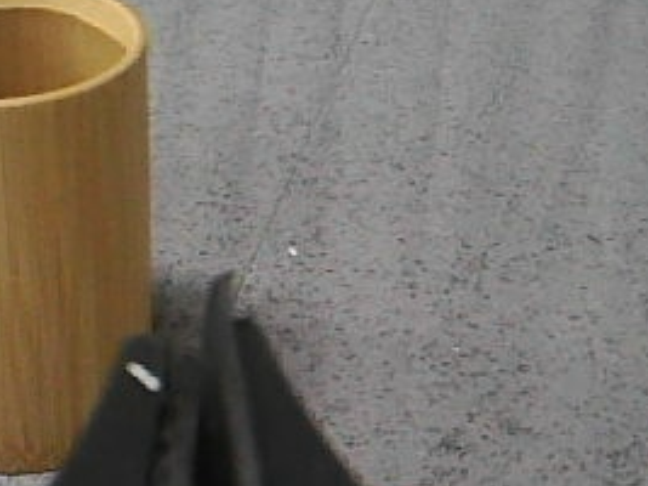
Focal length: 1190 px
Camera distance of the surface at (527, 59) in cm? -> Close to 62.5 cm.
Give me the depth of the surface at (6, 261). I need it in cm. -> Maybe 32.4 cm.
Give me the depth of the surface at (195, 241). I need it in cm. -> The surface at (195, 241) sits about 47.5 cm away.
For this image, is the camera closer to the surface at (280, 202) or not, when compared with the surface at (20, 15)? -> no
For this photo, is the surface at (253, 40) or the surface at (457, 346) closer to the camera? -> The surface at (457, 346) is nearer the lens.
